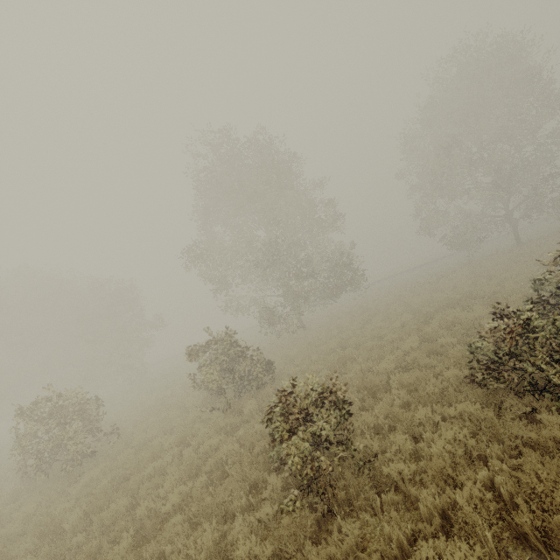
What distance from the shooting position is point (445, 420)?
6.30 m

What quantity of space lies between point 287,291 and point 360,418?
540 inches

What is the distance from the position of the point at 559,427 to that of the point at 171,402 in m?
16.2

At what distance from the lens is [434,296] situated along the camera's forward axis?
18391 mm

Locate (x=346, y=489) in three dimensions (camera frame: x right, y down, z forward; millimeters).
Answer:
(1195, 3792, 5066)

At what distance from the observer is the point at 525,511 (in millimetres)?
3525

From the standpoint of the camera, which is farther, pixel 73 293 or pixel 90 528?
pixel 73 293

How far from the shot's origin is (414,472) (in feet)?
16.7

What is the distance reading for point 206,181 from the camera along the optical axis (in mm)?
22766

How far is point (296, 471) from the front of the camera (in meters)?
5.50

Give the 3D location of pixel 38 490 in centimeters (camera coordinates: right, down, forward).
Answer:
(-849, 741, 986)

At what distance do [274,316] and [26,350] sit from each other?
2755 centimetres

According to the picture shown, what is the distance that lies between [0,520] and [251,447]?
8352mm

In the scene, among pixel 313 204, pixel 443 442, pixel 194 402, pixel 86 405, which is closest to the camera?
pixel 443 442

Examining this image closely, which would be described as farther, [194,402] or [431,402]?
[194,402]

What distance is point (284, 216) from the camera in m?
26.6

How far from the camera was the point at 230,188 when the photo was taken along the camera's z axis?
2134 cm

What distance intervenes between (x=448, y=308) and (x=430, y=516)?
12758 millimetres

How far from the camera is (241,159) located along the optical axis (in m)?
21.9

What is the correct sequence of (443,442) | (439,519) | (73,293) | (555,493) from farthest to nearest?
(73,293)
(443,442)
(439,519)
(555,493)

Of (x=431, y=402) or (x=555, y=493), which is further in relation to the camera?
(x=431, y=402)

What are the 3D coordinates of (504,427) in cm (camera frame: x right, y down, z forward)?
(404, 265, 504)
